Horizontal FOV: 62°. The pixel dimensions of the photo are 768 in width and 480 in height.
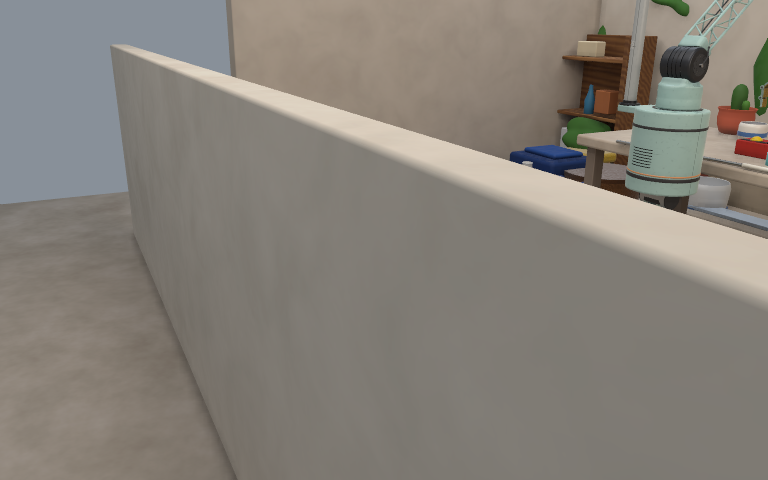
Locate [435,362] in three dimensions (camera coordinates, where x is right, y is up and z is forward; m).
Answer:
(0.057, -0.135, 0.702)

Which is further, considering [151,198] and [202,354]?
[151,198]

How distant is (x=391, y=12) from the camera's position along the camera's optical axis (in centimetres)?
456.5

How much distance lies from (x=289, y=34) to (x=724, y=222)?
312.3 centimetres

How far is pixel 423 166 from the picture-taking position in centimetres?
67.0

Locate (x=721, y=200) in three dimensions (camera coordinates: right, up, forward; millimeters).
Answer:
(2304, 270, 4345)

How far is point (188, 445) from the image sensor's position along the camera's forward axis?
2.121m

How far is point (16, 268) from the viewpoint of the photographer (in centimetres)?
361.6

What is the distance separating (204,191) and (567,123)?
447.5cm

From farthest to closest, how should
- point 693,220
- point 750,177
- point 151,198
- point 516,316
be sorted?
1. point 151,198
2. point 750,177
3. point 516,316
4. point 693,220

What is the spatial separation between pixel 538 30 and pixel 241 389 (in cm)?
438.9

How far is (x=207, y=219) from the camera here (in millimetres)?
1790

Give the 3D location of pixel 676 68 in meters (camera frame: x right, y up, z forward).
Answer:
(1.177, 0.690, 2.562)

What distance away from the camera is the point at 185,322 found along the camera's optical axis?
251.7 centimetres

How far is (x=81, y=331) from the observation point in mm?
2891

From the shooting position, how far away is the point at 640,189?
105.33 inches

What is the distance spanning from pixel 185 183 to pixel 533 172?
1621 millimetres

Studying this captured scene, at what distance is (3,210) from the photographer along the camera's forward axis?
4.709 metres

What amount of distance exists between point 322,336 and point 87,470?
54.88 inches

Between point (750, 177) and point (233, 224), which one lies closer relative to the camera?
point (233, 224)

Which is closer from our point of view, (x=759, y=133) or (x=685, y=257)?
(x=685, y=257)

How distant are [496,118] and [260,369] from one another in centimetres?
418.2

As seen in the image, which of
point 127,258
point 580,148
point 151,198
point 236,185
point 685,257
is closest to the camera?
point 685,257
